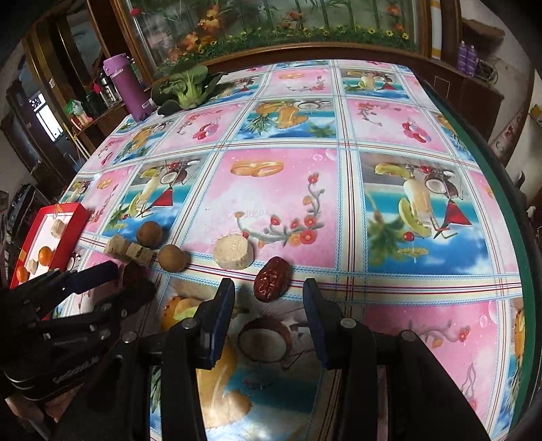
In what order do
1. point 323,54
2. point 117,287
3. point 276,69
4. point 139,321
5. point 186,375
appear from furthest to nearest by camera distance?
point 323,54 > point 276,69 > point 117,287 > point 139,321 > point 186,375

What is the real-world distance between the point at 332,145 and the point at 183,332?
202mm

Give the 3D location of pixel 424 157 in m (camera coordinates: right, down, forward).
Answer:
(0.164, -0.075, 0.164)

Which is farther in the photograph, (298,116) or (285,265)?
(298,116)

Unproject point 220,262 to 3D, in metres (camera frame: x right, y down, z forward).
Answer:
(-0.032, 0.022, 0.134)

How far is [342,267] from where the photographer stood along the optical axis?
0.13 meters

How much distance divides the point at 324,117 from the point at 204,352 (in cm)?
26.8

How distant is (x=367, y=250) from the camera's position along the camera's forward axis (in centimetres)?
12.9

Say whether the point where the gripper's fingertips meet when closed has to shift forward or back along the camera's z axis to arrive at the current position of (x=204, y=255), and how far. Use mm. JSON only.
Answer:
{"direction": "forward", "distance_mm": 23}

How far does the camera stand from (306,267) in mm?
132

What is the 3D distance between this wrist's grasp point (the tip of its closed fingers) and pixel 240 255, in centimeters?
2.7

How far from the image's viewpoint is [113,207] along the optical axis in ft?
0.73

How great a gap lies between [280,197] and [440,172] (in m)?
0.17

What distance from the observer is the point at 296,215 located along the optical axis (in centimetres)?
15.6

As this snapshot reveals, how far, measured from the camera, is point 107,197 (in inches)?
9.55

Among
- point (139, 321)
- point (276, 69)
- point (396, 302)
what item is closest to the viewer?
point (396, 302)

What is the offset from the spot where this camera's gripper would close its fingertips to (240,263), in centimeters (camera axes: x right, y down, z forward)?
(-1.9, -1.4, 0.4)

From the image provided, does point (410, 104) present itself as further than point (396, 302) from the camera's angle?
Yes

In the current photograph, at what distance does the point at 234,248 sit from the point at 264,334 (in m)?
0.06

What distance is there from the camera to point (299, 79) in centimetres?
32.2

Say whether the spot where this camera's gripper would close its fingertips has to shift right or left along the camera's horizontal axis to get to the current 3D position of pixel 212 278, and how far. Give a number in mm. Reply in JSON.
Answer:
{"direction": "left", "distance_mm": 40}

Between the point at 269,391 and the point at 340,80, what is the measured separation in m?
0.44

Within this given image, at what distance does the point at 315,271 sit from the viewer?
0.13 m

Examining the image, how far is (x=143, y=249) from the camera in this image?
147 mm

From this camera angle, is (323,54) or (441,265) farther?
(323,54)

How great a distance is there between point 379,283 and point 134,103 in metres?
0.61

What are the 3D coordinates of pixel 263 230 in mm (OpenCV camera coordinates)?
(-4, 1, 155)
